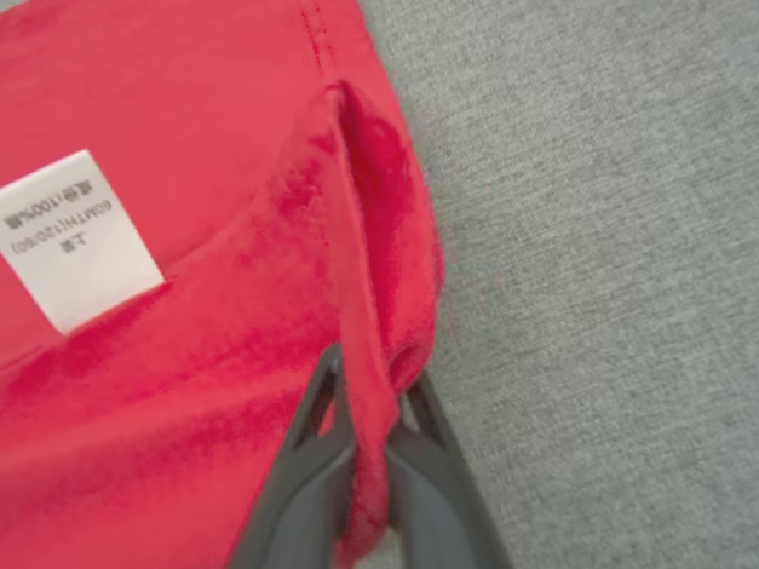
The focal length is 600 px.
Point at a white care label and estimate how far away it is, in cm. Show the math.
Position in the image: (52, 219)
Endpoints: (15, 272), (124, 210)
Size in pixels = √((124 − 15)² + (272 − 210)²) = 125 px
Physical size ≈ 2.6 cm
Distance = focal length × physical size ÷ size in pixels = 600 × 2.6 ÷ 125 = 12.5 cm
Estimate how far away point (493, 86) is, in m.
0.159
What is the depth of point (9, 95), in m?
0.220
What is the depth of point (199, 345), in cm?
14.0
